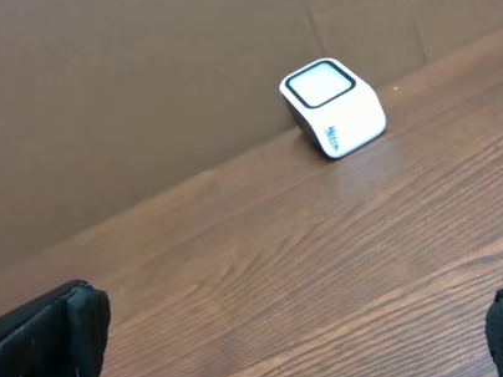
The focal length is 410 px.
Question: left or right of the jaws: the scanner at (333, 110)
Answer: right

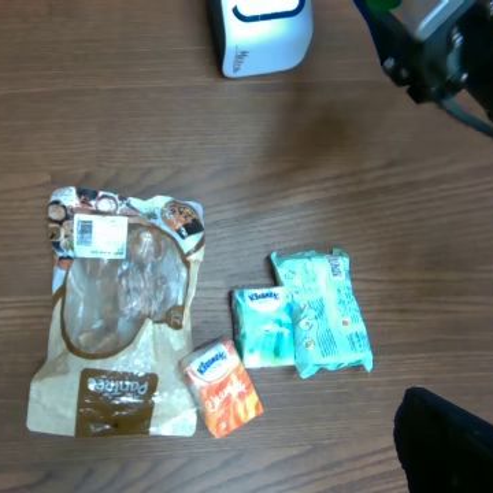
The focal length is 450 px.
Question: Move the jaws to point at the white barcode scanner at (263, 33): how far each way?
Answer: 74 mm to the right; 70 mm up

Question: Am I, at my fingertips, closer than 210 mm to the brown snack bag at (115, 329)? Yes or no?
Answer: no

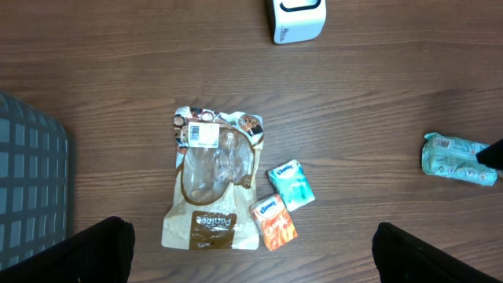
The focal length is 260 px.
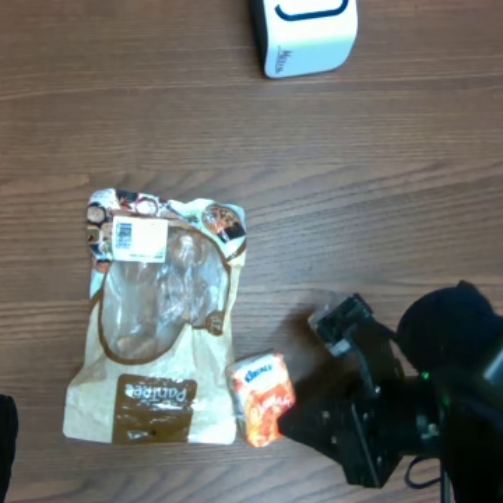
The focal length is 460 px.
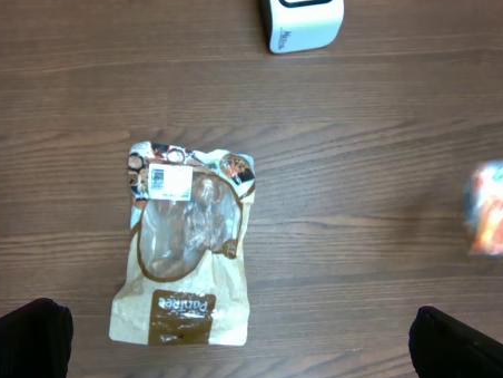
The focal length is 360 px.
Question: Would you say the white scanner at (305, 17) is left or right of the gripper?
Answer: right

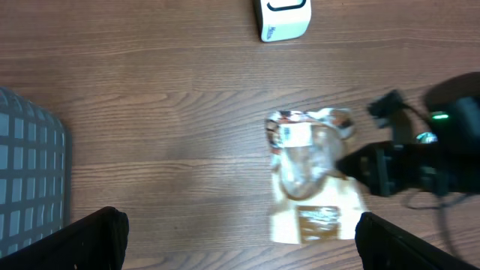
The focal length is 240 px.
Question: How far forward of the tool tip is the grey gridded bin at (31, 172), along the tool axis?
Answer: 182 mm

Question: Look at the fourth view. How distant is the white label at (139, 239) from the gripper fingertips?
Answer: 327 mm

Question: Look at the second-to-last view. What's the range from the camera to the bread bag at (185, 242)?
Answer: 422 mm

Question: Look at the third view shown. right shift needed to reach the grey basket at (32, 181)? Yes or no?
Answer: no

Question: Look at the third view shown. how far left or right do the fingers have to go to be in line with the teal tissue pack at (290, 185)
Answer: 62 mm to the right

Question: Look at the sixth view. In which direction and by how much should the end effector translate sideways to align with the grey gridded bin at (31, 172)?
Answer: 267 mm to the left

